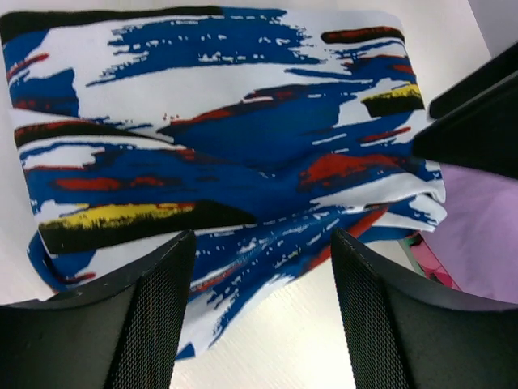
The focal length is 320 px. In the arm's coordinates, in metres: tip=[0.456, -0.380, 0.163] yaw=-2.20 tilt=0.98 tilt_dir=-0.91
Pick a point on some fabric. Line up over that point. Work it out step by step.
Fabric: pixel (254, 129)
Spot straight below the gripper: (219, 228)
Error right in the picture ~ 0.029 m
Error up in the picture ~ 0.074 m
Picture right, in the arm's axes = (cos(yaw), sin(yaw)) = (cos(-2.20), sin(-2.20)) = (-0.589, -0.808)
Picture up, in the arm's axes = (-sin(yaw), cos(yaw)) = (0.808, -0.589)
Move = error right * picture right + error up * picture up = 0.029 * (-0.589, -0.808) + 0.074 * (0.808, -0.589) = (0.043, -0.067) m
New position = tip + move = (0.456, -0.380) + (0.043, -0.067) = (0.499, -0.447) m
Distance to move = sqrt(0.043**2 + (-0.067)**2) = 0.080 m
Lined up already (within 0.02 m)? 0.080 >= 0.02, so no
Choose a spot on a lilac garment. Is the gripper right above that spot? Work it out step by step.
Lilac garment: pixel (475, 242)
Spot straight below the gripper: (219, 228)
Error right in the picture ~ 0.250 m
Error up in the picture ~ -0.019 m
Picture right, in the arm's axes = (cos(yaw), sin(yaw)) = (cos(-2.20), sin(-2.20)) = (-0.589, -0.808)
Picture up, in the arm's axes = (-sin(yaw), cos(yaw)) = (0.808, -0.589)
Move = error right * picture right + error up * picture up = 0.250 * (-0.589, -0.808) + (-0.019) * (0.808, -0.589) = (-0.163, -0.191) m
New position = tip + move = (0.456, -0.380) + (-0.163, -0.191) = (0.293, -0.571) m
Distance to move = sqrt((-0.163)**2 + (-0.191)**2) = 0.251 m
Lined up (within 0.02 m)? 0.251 >= 0.02, so no
